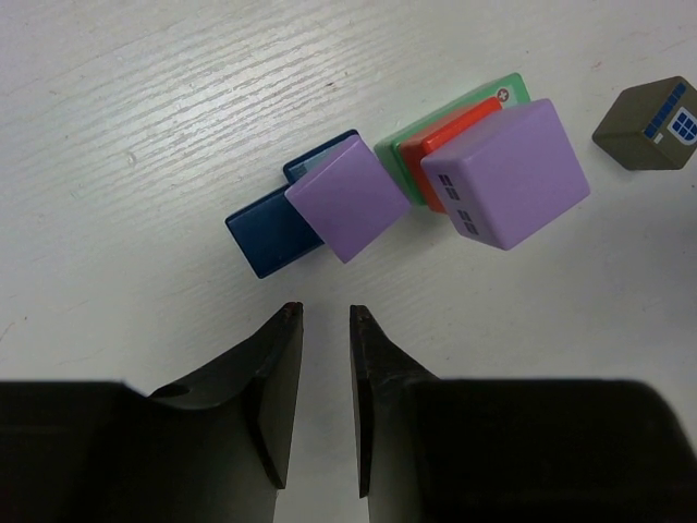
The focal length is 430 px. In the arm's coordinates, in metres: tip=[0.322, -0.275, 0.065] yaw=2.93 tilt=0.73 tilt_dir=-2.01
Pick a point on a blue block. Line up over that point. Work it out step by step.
Blue block: pixel (272, 234)
Going straight down, the gripper lands at: (307, 281)
Offset right in the picture: about -0.015 m
Offset up in the picture: about 0.024 m
Picture right, in the arm's axes = (cos(yaw), sin(yaw)) = (cos(2.93), sin(2.93)) = (-0.978, 0.210)
Picture up, in the arm's axes = (-sin(yaw), cos(yaw)) = (-0.210, -0.978)
Move = offset right * picture right + offset up * picture up = -0.015 * (-0.978, 0.210) + 0.024 * (-0.210, -0.978) = (0.010, -0.027) m
New position = tip + move = (0.322, -0.275) + (0.010, -0.027) = (0.332, -0.302) m
Distance to move = sqrt(0.010^2 + (-0.027)^2) = 0.029 m
Lined up before the move (within 0.02 m)? 0.029 >= 0.02, so no
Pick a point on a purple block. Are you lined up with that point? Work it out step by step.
Purple block: pixel (506, 177)
Going straight down, the gripper lands at: (307, 281)
Offset right in the picture: about 0.042 m
Offset up in the picture: about 0.046 m
Picture right, in the arm's axes = (cos(yaw), sin(yaw)) = (cos(2.93), sin(2.93)) = (-0.978, 0.210)
Picture up, in the arm's axes = (-sin(yaw), cos(yaw)) = (-0.210, -0.978)
Move = offset right * picture right + offset up * picture up = 0.042 * (-0.978, 0.210) + 0.046 * (-0.210, -0.978) = (-0.051, -0.036) m
New position = tip + move = (0.322, -0.275) + (-0.051, -0.036) = (0.271, -0.311) m
Distance to move = sqrt((-0.051)^2 + (-0.036)^2) = 0.062 m
Lined up (within 0.02 m)? 0.062 >= 0.02, so no
